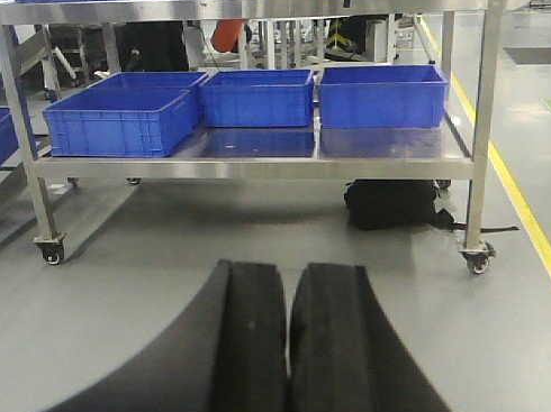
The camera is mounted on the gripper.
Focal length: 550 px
which of pixel column 454, row 360 and pixel column 77, row 209 does the camera see from farther away
Answer: pixel column 77, row 209
quick q: pixel column 291, row 395 farther from cam than pixel column 314, row 174?
Answer: no
Estimate depth: pixel column 152, row 307. In centimetres, please.
Answer: 169 cm
What distance separates pixel column 408, row 296 from the camera (centimetres)?
Answer: 168 cm
I want to know how far pixel column 475, row 219 is from the camera. In centimetres, please.
Answer: 169 cm
